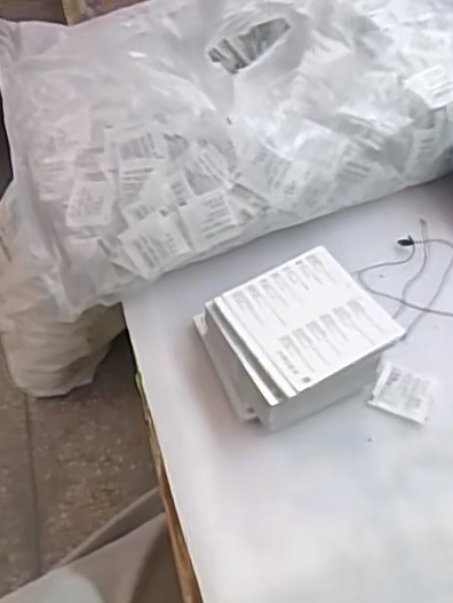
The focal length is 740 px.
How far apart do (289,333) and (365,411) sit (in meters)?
0.082

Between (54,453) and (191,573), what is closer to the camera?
(191,573)

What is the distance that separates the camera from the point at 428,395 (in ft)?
1.772

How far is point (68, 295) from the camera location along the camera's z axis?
23.18 inches

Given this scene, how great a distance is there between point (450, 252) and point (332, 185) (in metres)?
0.119

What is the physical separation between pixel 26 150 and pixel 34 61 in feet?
0.286

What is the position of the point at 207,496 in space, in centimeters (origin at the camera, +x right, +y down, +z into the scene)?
(-1.3, 13.2, 49.5)

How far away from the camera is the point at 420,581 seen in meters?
0.457

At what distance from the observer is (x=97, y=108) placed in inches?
24.82

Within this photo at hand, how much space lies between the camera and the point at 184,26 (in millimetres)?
711

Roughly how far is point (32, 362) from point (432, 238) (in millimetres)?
943

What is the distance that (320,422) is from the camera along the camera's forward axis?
52.9cm

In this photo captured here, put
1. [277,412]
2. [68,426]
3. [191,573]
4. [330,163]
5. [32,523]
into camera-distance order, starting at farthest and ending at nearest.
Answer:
[68,426] > [32,523] > [330,163] > [277,412] > [191,573]

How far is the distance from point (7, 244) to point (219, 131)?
2.776 ft

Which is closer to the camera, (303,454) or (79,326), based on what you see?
(303,454)

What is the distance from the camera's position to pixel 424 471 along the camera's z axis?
1.662ft

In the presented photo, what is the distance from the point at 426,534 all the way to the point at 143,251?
0.289m

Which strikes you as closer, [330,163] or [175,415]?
[175,415]

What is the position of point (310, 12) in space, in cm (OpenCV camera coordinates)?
(7.9, -27.1, 69.8)

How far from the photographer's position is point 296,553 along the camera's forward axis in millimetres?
469

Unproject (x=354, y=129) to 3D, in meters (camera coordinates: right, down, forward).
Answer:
(0.104, -0.140, 0.607)

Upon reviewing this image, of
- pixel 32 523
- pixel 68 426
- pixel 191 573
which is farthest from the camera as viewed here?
pixel 68 426

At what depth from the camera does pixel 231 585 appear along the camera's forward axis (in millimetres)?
456
